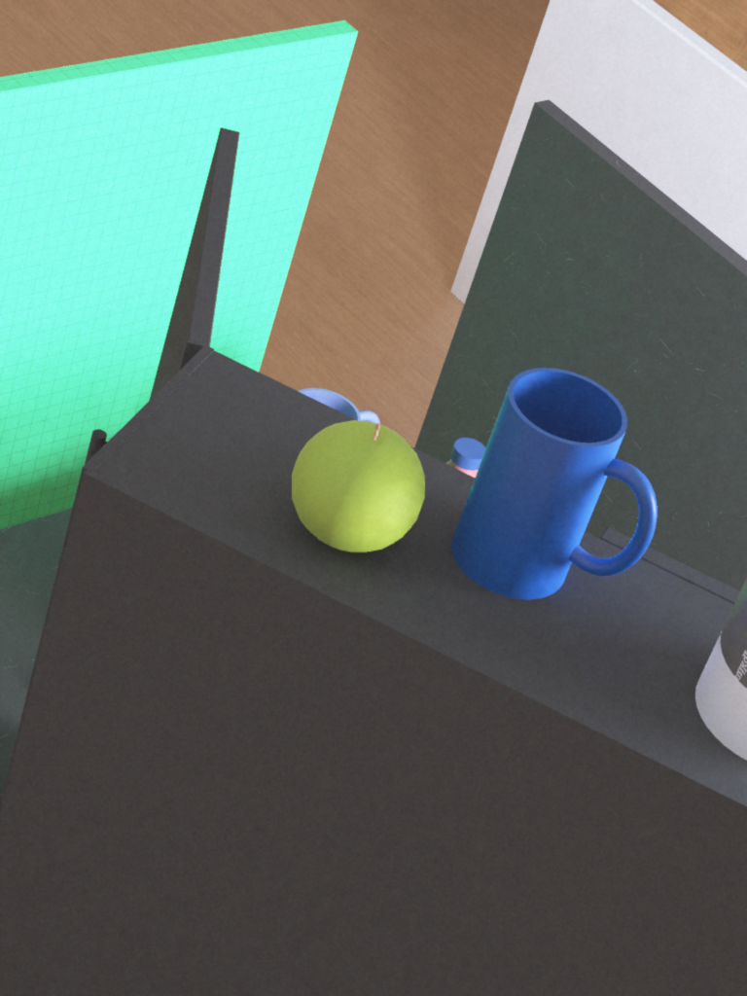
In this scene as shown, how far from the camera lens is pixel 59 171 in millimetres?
2218

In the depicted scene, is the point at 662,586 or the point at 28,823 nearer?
the point at 662,586

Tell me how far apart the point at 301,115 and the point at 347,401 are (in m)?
0.277

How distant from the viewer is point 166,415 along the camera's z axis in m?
1.428

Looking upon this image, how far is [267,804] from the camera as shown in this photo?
1.439 m

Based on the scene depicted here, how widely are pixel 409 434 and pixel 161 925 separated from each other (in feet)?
8.549

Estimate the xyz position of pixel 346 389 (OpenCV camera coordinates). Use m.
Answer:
(-0.044, -0.180, 4.150)

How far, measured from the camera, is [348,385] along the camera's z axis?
4160 millimetres

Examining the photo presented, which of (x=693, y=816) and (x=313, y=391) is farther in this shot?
(x=313, y=391)

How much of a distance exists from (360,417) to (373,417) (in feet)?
0.105

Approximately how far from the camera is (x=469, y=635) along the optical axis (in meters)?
1.348

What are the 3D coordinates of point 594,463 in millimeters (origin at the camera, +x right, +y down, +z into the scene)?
(117, -18, 1330)

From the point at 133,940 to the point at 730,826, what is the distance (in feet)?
1.375

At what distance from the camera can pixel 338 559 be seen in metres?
1.369

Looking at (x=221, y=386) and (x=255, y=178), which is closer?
(x=221, y=386)

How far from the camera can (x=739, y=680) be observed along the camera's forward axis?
1.313 m

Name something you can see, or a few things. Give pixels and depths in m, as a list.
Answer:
- mug (548, 487): 1.334 m

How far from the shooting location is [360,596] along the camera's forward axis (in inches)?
53.12
